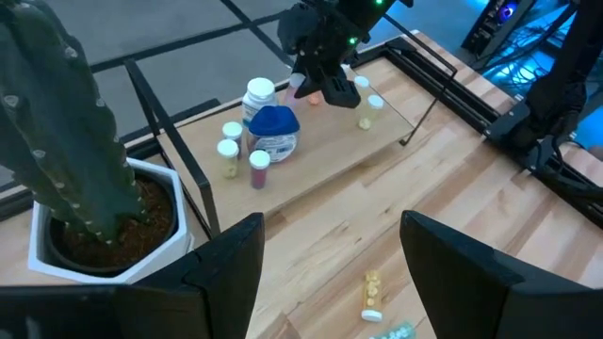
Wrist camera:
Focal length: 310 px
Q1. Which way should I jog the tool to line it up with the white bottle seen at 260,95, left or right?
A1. Left

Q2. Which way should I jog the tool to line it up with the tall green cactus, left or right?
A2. Left

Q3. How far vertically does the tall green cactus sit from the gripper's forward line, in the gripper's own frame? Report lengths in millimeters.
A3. Up 12 mm

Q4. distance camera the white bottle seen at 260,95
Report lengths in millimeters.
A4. 434 mm

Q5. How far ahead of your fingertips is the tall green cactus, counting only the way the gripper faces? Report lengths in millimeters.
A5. 63 mm

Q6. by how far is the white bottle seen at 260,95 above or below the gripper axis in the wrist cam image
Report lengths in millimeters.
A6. Up 10 mm

